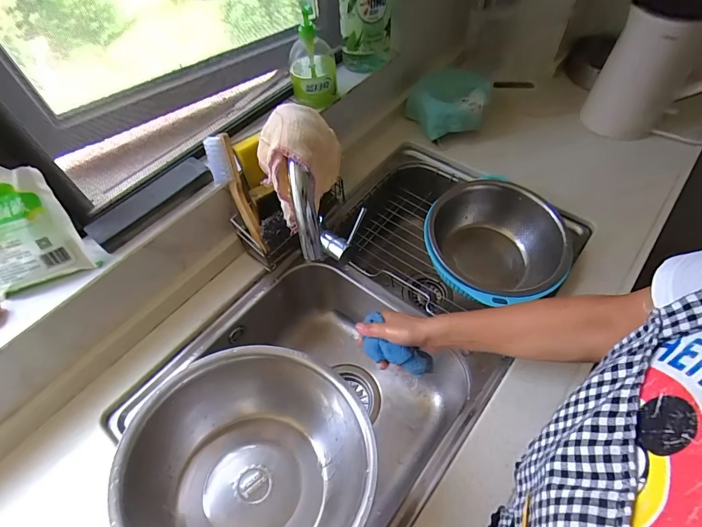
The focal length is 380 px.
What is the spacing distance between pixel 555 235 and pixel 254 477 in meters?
0.61

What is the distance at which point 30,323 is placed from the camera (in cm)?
48.8

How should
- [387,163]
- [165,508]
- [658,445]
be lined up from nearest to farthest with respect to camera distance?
[658,445]
[165,508]
[387,163]

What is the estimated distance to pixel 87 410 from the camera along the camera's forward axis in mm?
555

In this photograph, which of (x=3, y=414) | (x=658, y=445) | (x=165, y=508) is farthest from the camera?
(x=3, y=414)

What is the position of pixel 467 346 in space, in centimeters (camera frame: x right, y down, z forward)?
(15.5, 11.0, 50.3)

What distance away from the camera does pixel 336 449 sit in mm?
501

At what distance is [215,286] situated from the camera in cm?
67.5

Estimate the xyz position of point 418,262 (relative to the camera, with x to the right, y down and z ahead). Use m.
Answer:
(0.141, -0.001, 0.780)

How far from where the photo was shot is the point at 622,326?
403 mm

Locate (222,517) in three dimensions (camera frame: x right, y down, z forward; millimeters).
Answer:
(-152, 300, 448)

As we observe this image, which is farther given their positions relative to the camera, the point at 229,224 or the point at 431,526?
the point at 229,224

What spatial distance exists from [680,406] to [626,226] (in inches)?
24.27

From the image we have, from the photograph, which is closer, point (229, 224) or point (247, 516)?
point (247, 516)

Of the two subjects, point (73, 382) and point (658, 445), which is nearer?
point (658, 445)

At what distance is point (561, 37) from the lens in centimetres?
99.8

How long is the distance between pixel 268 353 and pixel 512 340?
0.32 metres

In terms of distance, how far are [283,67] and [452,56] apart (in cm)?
54.2

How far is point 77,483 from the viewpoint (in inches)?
20.35

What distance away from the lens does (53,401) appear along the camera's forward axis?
0.56 m

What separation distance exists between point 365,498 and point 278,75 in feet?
2.27

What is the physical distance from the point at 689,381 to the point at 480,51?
0.97 metres

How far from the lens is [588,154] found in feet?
2.81
